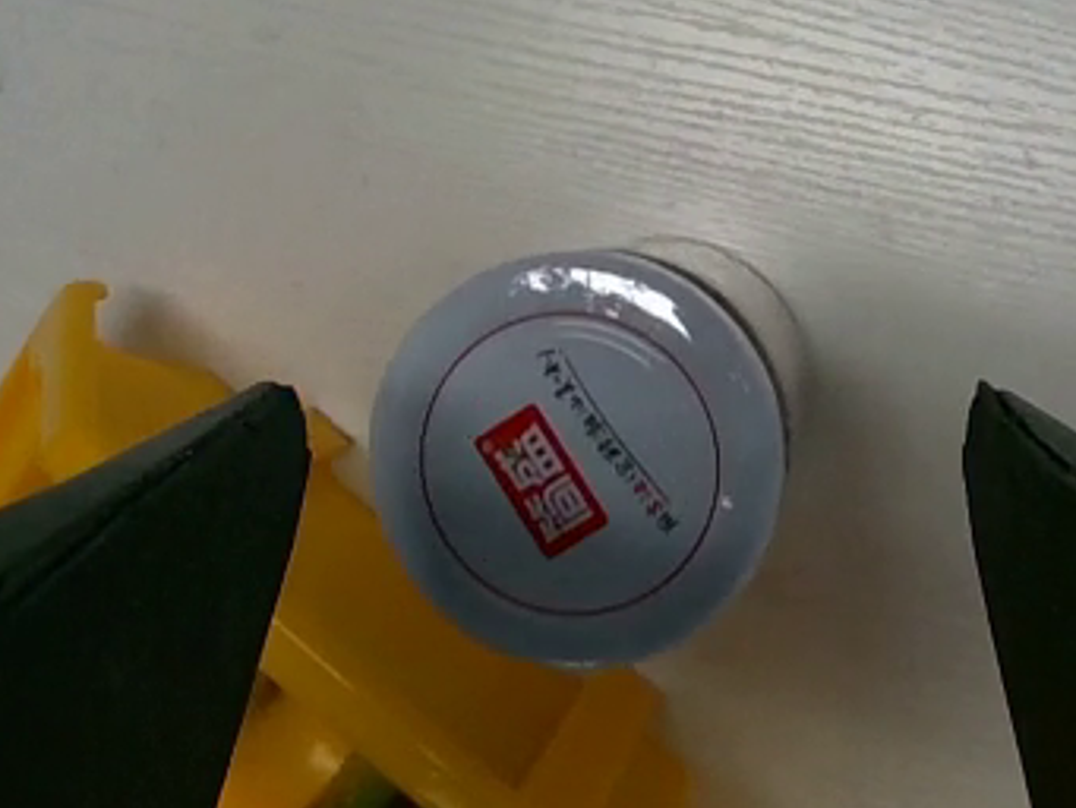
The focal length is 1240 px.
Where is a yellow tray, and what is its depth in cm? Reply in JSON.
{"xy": [547, 765], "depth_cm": 21.8}
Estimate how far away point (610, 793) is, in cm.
23.7
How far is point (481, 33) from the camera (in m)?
0.274
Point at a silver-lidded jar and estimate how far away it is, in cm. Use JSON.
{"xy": [582, 418], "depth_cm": 17.8}
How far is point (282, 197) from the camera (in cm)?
28.3
